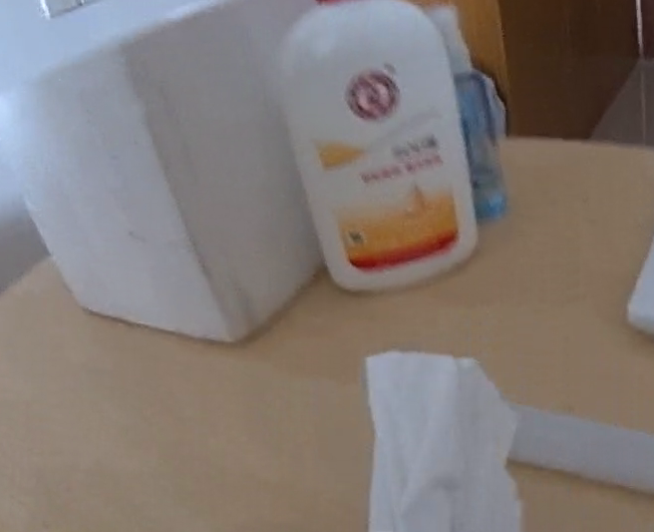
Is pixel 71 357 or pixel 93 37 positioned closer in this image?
pixel 71 357

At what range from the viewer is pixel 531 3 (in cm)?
166.9

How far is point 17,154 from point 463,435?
316 mm

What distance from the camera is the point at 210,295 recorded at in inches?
11.53

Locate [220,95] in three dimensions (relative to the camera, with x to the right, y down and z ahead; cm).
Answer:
(-4.9, -7.9, 26.9)

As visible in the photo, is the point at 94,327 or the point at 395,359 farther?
the point at 94,327

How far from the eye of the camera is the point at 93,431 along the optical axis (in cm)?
28.3

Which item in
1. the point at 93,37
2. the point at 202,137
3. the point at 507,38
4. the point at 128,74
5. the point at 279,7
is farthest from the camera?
the point at 507,38

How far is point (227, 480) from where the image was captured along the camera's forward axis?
230 millimetres

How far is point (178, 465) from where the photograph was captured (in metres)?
0.24

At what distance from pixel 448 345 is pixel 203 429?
0.376 ft

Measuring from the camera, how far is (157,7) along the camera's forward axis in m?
1.33

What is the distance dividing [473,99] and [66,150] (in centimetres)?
21.9

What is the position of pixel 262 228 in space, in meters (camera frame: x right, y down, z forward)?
(-0.032, -0.019, 0.303)

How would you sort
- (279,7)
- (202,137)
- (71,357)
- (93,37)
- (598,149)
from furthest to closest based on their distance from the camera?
(93,37), (598,149), (71,357), (279,7), (202,137)

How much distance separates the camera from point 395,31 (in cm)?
25.3

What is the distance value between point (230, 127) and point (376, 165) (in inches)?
2.73

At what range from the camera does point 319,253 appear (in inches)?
13.42

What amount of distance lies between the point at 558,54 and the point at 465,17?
572 millimetres

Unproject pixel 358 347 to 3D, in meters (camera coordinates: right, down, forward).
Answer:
(0.014, 0.038, 0.280)

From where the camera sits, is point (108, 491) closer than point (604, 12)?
Yes

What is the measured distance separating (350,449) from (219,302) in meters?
0.10

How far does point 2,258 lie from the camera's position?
1099 mm
